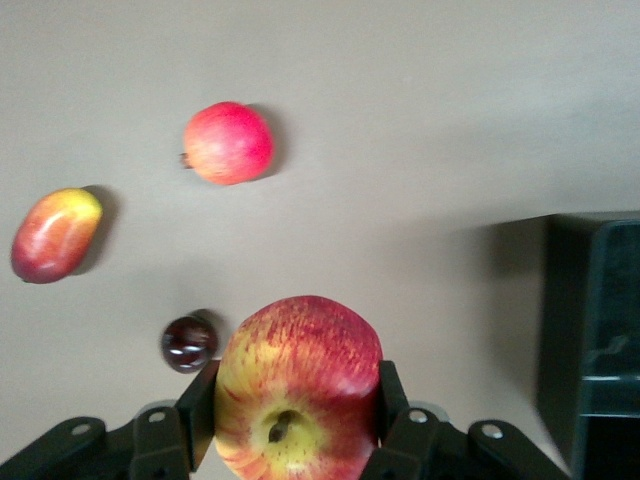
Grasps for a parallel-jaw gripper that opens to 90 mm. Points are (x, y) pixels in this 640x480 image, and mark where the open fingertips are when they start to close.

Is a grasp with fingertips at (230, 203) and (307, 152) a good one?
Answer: No

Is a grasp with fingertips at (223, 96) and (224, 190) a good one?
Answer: Yes

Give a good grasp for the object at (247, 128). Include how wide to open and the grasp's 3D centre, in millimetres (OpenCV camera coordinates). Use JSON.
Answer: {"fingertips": [[229, 193], [233, 93]], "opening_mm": 90, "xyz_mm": [-85, -92, 357]}

